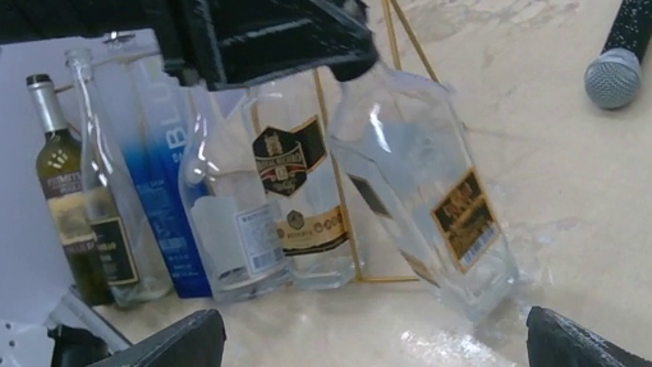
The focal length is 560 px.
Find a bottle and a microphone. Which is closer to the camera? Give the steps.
Bottle: at (59, 156), depth ≈ 67.4 cm
Microphone: at (611, 76), depth ≈ 50.8 cm
Depths: 50.8 < 67.4
Closer: microphone
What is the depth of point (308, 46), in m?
0.28
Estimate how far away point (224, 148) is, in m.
0.56
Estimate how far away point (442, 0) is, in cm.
75.3
